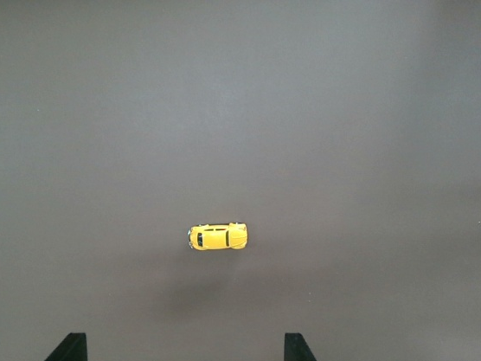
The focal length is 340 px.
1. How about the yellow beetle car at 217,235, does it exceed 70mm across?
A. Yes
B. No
B
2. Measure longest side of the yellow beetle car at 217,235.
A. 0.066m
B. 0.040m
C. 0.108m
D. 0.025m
C
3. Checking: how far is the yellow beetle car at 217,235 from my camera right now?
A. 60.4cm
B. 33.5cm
A
